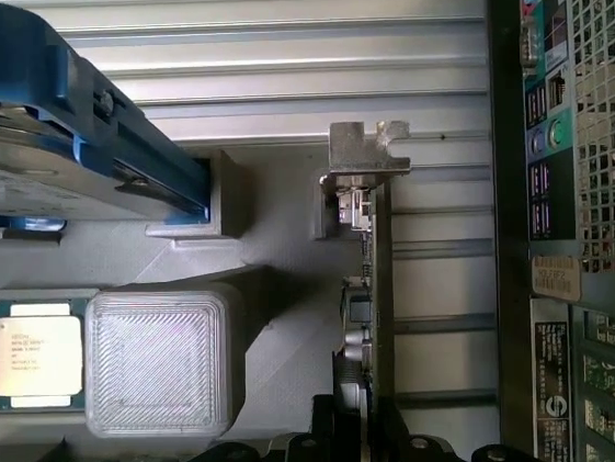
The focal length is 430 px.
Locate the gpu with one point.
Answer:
[373, 293]

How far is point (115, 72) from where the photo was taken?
23.2 centimetres

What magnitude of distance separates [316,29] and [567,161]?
14.0cm

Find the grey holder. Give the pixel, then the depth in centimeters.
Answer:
(278, 293), 21.6 centimeters

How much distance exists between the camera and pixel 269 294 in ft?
0.687

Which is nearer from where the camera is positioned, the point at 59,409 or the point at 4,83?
the point at 4,83

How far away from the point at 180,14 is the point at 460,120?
15.8 cm

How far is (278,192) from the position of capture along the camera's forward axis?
0.220 meters

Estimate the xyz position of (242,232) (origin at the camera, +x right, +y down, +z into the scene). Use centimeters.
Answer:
(-3.2, 0.1, 21.8)

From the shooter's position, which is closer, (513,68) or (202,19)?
(513,68)

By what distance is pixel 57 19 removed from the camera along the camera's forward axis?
0.234m

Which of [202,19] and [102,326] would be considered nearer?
[102,326]

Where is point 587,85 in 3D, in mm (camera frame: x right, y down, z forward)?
(104, -54, 157)

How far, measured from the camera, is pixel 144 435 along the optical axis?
7.9cm

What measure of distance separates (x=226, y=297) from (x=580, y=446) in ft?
0.635

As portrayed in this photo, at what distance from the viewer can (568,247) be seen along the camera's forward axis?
0.169m

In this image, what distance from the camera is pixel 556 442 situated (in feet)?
0.634

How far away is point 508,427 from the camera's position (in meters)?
0.198

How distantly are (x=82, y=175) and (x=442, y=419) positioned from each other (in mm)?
197
